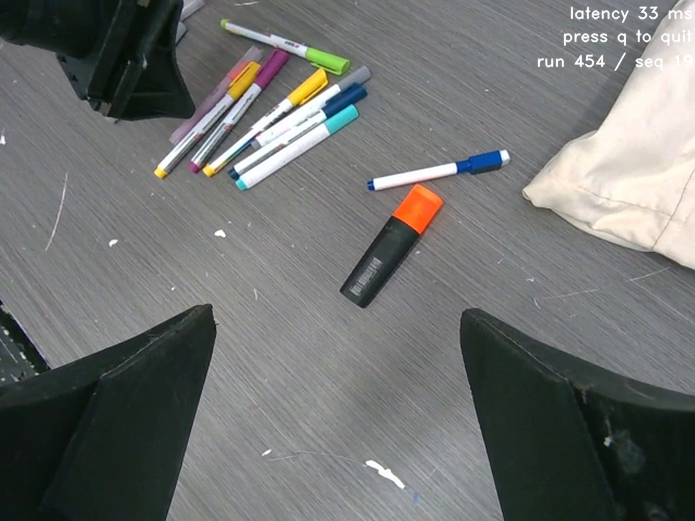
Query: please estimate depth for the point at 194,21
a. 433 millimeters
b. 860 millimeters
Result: a
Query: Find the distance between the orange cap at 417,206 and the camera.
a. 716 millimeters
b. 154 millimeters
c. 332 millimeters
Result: c
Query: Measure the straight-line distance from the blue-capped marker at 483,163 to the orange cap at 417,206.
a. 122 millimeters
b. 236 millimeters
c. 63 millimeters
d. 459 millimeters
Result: c
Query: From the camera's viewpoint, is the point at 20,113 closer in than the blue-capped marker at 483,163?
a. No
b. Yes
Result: a
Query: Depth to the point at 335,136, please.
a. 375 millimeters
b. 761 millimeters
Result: a
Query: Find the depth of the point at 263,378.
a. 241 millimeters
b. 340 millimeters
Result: b
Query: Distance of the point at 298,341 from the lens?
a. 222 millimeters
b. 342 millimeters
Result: b
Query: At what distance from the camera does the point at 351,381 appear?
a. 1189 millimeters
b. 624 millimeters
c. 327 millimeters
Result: c
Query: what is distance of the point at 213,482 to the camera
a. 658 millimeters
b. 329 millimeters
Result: b
